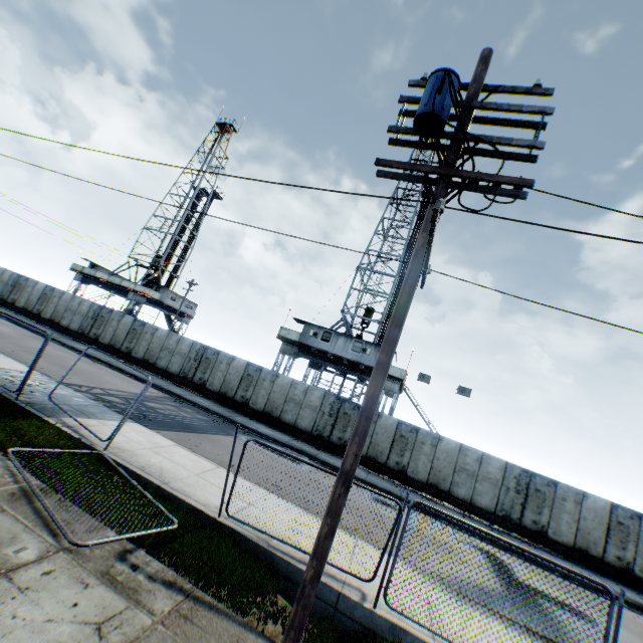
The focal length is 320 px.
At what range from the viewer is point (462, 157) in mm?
5008

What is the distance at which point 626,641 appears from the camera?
31.7ft

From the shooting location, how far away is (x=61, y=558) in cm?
470

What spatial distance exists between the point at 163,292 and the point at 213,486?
3578 centimetres

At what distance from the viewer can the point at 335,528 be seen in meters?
4.04

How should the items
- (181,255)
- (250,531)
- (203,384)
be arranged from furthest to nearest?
(181,255), (203,384), (250,531)

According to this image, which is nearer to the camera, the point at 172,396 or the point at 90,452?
the point at 90,452

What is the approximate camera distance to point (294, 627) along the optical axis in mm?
3814

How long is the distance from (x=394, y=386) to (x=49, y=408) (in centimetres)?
2077

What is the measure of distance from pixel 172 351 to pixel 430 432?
19.3 metres

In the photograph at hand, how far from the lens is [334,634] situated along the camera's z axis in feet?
17.6

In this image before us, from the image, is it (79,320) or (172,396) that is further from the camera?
(79,320)

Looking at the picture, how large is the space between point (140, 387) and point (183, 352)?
18.4 ft

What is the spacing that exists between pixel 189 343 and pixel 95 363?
5.95 m

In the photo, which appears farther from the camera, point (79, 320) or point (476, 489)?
point (79, 320)

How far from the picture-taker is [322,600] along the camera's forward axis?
21.3 ft

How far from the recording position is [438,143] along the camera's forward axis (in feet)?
17.0

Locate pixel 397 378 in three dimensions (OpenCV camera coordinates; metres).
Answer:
(5.91, 4.42, 25.05)

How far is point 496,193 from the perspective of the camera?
4.95 metres

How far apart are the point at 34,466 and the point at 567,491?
22.3m

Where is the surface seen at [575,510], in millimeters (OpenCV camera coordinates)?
(13106, 9784, 16609)

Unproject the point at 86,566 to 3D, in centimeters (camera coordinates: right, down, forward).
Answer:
(-345, 360, 473)

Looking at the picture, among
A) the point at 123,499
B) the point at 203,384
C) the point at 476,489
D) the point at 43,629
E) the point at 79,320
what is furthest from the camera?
the point at 79,320
